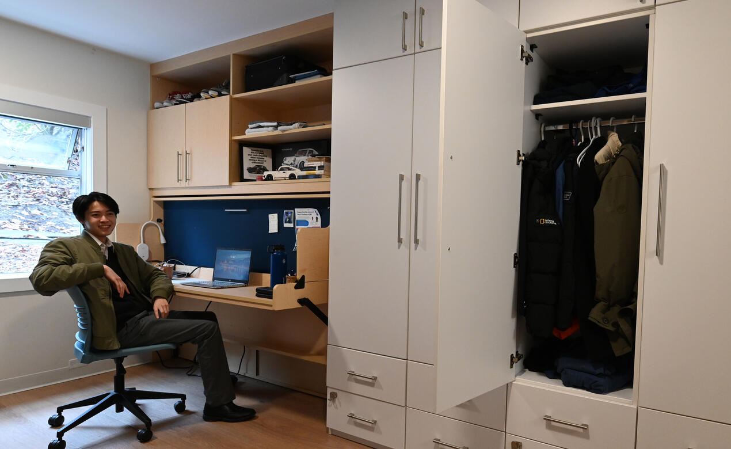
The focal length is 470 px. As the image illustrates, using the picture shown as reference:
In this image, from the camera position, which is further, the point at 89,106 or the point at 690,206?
the point at 89,106

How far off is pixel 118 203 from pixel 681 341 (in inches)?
158

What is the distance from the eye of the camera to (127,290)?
291cm

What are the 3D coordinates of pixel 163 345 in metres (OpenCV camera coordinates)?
(-1.23, 0.73, 2.88)

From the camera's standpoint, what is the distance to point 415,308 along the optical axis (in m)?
2.41

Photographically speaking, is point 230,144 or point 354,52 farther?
point 230,144

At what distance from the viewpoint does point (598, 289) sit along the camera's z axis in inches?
78.4

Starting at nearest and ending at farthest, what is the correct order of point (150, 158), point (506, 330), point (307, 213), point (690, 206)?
point (690, 206)
point (506, 330)
point (307, 213)
point (150, 158)

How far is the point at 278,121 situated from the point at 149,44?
1.19 meters

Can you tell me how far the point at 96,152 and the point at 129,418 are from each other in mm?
2141

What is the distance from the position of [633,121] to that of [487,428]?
1.56 m

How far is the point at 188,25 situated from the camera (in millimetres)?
3330

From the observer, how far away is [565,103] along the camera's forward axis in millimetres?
2135

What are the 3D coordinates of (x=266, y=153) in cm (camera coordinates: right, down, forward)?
(-78, -56, 374)

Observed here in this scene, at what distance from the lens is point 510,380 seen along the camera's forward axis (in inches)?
83.8

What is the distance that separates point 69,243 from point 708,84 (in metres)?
3.21

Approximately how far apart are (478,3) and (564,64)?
2.97 feet

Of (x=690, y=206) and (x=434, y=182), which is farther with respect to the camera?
(x=434, y=182)

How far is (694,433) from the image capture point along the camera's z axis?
1759 mm

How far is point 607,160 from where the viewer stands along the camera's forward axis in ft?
6.98

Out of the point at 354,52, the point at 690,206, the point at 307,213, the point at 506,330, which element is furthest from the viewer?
the point at 307,213

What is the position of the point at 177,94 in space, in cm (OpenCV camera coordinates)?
(-165, -115, 418)

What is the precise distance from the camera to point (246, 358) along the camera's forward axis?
3848mm
